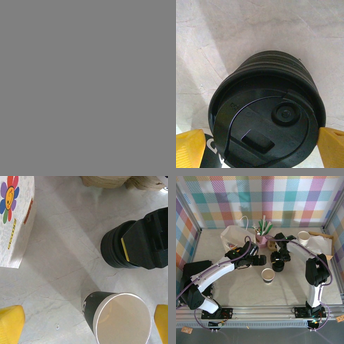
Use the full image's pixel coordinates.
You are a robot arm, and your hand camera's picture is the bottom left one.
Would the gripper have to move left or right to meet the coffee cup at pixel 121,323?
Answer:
right
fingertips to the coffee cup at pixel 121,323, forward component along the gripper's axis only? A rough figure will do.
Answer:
about 10 centimetres
